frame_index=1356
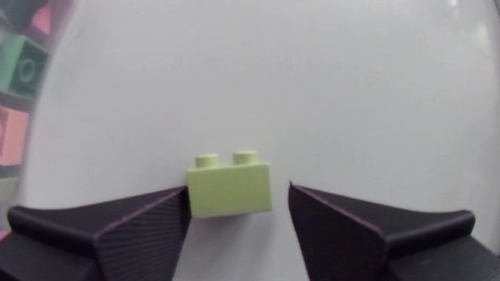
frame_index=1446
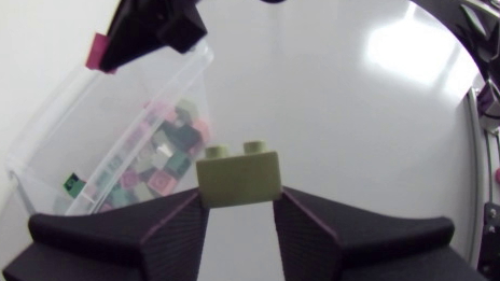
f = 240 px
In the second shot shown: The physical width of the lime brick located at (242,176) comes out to 21 mm.
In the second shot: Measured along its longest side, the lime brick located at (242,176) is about 33 mm.
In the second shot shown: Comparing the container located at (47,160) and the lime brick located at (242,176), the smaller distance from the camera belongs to the lime brick.
